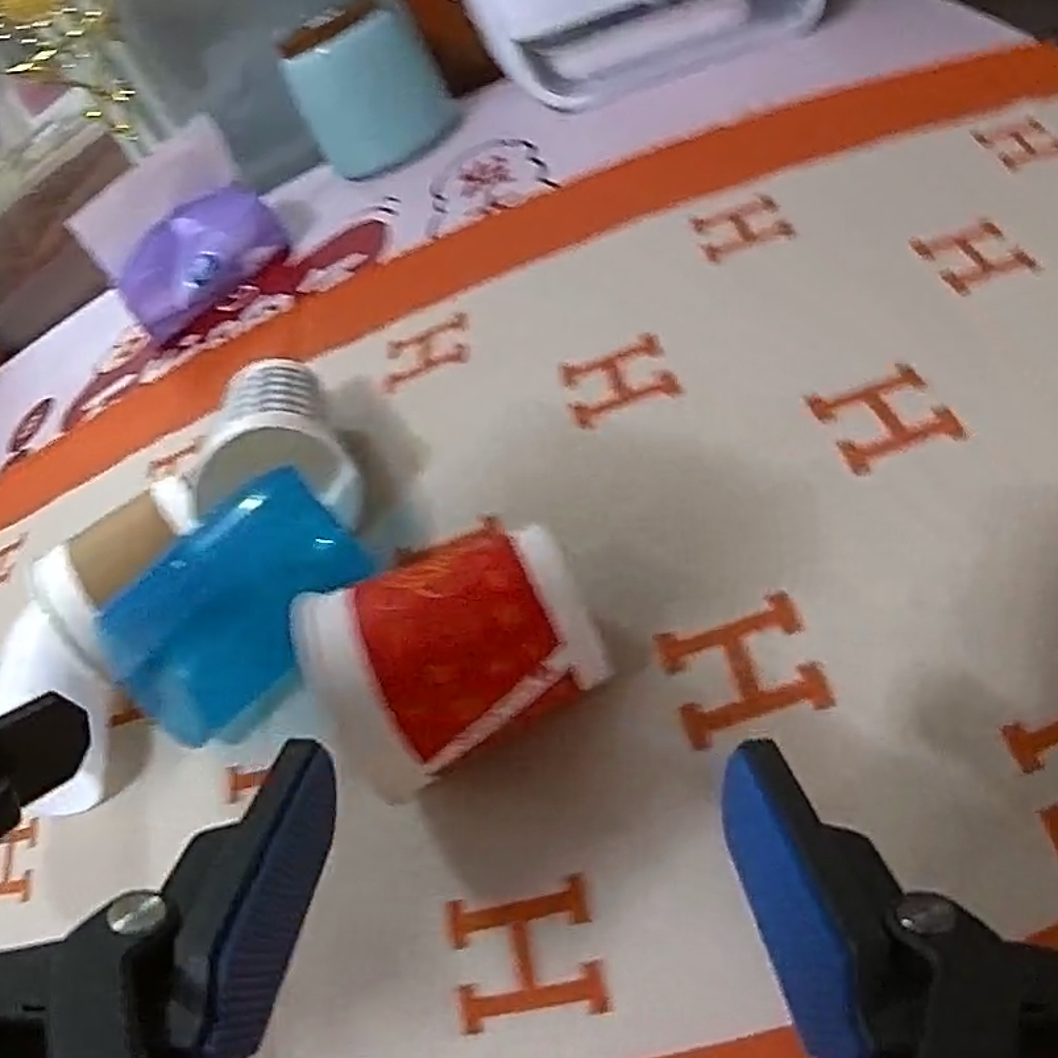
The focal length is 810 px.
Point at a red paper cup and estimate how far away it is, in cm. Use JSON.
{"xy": [477, 638], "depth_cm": 21.7}
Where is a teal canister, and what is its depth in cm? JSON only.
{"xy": [361, 79], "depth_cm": 52.6}
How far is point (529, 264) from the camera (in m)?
0.418
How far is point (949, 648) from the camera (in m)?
0.213
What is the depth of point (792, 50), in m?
0.481
